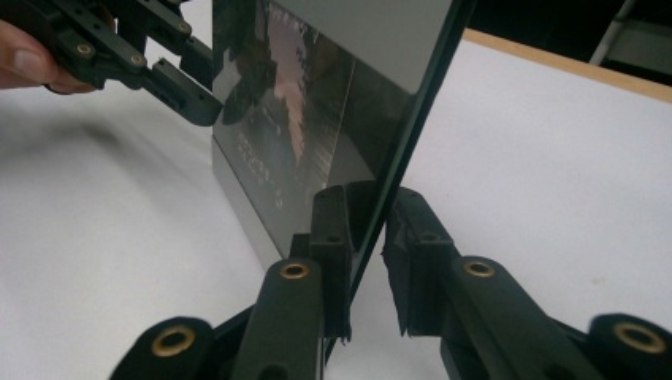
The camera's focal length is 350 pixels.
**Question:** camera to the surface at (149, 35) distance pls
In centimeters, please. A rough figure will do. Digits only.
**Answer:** 21

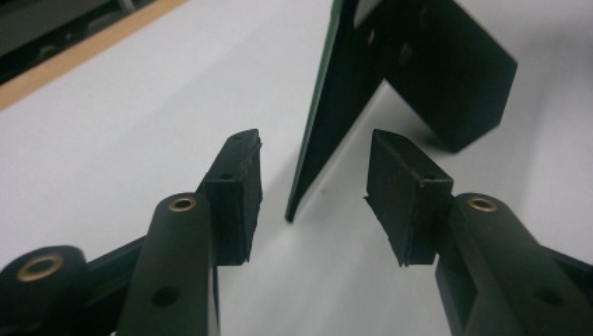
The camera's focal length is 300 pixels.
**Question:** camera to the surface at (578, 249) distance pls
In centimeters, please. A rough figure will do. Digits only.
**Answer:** 16

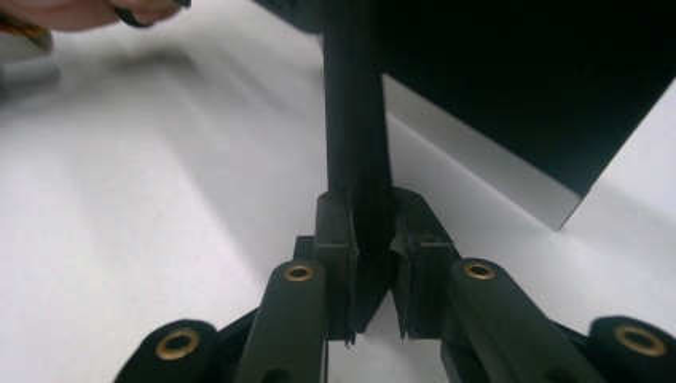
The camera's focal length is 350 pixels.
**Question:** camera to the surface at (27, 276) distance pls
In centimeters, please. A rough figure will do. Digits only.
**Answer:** 15

